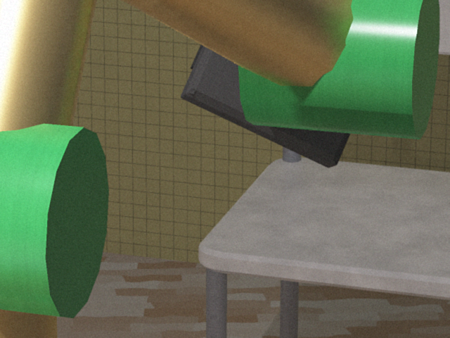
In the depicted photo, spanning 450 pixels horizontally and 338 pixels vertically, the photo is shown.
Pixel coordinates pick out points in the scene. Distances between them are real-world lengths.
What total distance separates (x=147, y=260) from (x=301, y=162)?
934 mm

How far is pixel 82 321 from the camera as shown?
3.585 m

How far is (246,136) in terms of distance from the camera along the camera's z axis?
12.280 feet

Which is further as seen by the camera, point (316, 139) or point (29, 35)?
point (316, 139)

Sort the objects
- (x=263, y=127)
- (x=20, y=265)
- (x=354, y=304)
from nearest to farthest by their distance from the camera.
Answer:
(x=20, y=265), (x=263, y=127), (x=354, y=304)

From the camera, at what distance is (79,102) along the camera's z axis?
3.822m

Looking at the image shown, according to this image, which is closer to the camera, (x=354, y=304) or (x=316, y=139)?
(x=316, y=139)

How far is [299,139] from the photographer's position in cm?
119.0

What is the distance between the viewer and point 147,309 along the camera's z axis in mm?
3638

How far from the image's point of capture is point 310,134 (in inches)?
46.93

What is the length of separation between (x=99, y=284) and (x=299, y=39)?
277.4cm

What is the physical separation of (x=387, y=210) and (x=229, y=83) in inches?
64.13

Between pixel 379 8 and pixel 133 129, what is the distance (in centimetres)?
279.9

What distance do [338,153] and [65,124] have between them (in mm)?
340

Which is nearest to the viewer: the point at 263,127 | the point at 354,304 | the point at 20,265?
the point at 20,265

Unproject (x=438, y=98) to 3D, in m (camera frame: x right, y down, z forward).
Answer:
(0.382, -0.125, 3.611)

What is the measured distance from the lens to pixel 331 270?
2.599 meters

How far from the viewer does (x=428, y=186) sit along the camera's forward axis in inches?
113.89

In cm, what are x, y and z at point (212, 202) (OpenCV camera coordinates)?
(-2.3, 6.3, 380.5)

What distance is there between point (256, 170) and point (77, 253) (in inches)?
113.62

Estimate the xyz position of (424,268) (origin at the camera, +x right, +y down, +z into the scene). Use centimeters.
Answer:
(25.6, 12.8, 259.1)

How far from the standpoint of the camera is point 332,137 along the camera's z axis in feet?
3.919
